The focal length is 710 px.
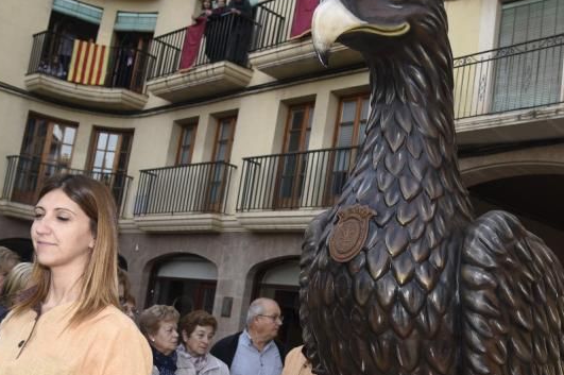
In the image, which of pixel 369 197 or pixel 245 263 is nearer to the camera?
pixel 369 197

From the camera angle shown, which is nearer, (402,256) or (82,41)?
(402,256)

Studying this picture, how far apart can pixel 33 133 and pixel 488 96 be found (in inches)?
403

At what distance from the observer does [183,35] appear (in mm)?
15053

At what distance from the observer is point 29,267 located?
3.88 m

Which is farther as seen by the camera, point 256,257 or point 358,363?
point 256,257

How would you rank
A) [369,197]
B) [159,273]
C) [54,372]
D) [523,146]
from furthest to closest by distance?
[159,273] > [523,146] > [369,197] > [54,372]

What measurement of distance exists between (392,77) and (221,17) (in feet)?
39.0

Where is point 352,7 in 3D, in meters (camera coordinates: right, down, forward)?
(0.20, -0.51, 2.05)

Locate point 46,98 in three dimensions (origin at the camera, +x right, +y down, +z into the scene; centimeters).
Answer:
(-486, -183, 1586)

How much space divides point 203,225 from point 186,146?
2.47 m

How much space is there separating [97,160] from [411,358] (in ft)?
48.5

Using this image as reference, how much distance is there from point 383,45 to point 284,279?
10.3 meters

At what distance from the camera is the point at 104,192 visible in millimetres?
1993

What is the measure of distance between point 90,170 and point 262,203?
5.22 metres

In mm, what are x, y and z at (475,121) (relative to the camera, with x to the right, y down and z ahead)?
(2489, -856, 8997)

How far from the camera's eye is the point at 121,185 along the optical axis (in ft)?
50.9

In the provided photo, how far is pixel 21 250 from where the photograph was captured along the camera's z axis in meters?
16.5

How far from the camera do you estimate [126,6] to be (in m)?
16.5

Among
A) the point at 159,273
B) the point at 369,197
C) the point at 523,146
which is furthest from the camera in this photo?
the point at 159,273

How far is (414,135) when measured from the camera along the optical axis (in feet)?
6.95

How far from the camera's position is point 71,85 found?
15550mm

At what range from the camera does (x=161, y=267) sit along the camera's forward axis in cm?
1459
